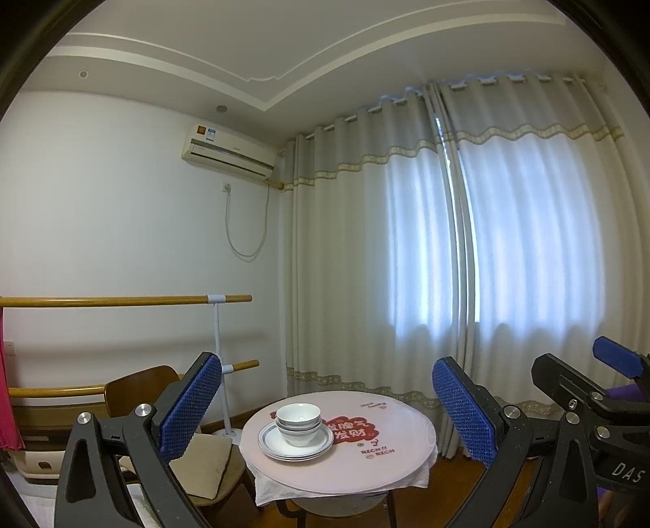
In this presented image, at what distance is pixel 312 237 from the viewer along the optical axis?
190.0cm

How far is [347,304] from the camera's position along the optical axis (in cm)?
169.8

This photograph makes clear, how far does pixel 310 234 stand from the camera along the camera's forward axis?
6.273 feet

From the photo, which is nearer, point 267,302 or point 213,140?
point 213,140

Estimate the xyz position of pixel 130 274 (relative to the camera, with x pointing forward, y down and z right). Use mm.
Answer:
(1215, -60, -1216)

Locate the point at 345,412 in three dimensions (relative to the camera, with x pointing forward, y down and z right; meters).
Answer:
(0.803, 0.447, 0.062)

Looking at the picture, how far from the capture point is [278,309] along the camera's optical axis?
7.302 feet

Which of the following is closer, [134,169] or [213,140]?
[134,169]

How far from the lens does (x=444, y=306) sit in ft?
4.208

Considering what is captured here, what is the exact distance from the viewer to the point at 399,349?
143.6 cm

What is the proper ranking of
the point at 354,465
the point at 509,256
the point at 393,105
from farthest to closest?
1. the point at 393,105
2. the point at 509,256
3. the point at 354,465

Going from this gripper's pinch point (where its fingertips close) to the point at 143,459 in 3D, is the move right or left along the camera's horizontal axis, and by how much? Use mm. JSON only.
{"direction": "left", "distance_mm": 53}

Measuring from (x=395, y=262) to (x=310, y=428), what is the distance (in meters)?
1.142

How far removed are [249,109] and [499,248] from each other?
1979 mm

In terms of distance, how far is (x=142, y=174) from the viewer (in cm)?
124.7

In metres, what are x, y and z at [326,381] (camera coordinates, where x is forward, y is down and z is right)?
(1.808, 0.736, -0.007)

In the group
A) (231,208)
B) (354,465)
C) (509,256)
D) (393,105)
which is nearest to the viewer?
(354,465)

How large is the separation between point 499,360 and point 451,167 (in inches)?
43.14

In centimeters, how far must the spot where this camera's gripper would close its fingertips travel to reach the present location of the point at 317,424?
54.9

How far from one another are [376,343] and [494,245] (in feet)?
3.057

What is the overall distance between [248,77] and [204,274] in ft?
4.870

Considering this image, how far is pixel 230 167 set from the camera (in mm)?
1745

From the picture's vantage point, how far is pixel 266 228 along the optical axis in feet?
7.082

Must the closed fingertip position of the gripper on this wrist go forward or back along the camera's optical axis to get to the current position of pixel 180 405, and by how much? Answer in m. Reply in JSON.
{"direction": "back", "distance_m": 0.055}

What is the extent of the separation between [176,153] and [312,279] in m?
1.428

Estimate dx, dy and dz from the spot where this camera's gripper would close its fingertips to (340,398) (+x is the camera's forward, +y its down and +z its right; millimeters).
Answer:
(789, 413, 51)

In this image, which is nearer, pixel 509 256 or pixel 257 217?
pixel 509 256
